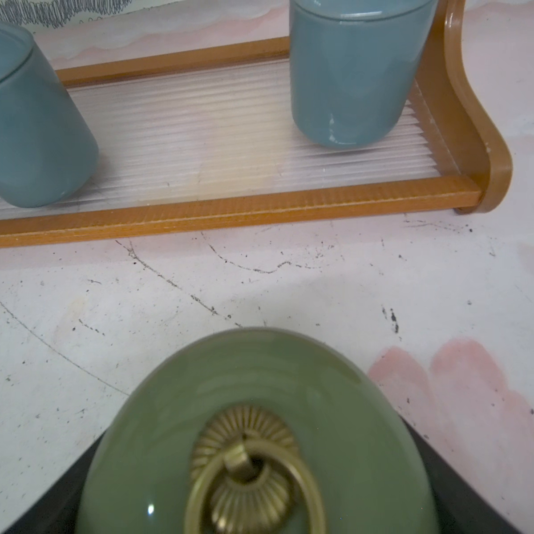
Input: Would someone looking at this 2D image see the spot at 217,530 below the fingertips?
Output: Yes
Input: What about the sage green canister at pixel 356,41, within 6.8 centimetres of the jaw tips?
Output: No
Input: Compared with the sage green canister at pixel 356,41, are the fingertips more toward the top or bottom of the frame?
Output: Bottom
